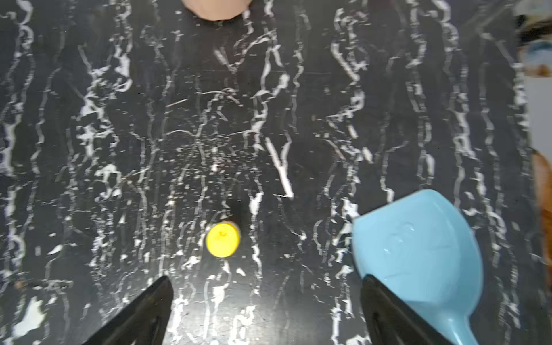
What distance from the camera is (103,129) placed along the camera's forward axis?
0.252 metres

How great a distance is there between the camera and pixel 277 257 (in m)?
0.242

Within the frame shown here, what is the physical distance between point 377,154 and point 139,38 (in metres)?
0.361

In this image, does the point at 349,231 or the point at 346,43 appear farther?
the point at 346,43

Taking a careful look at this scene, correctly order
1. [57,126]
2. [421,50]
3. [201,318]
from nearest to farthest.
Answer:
[201,318]
[57,126]
[421,50]

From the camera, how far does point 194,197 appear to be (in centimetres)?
24.6

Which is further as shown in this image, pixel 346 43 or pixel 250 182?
pixel 346 43

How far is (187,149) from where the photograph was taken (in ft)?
0.831

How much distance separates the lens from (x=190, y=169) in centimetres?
25.0

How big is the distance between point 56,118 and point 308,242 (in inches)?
14.12

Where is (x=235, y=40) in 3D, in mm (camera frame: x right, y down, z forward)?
(-46, -178, 274)

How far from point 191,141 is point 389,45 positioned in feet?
1.025

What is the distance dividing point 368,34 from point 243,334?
1.359 ft

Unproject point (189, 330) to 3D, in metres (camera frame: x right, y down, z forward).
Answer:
(-0.092, 0.170, 0.227)

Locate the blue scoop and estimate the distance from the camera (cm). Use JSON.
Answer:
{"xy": [418, 245], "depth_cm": 23.9}

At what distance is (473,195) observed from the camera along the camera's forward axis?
0.262 m

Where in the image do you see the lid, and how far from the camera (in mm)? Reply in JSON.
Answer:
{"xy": [223, 238], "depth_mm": 200}

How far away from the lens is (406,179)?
261 millimetres

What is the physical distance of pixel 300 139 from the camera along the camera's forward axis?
0.261m
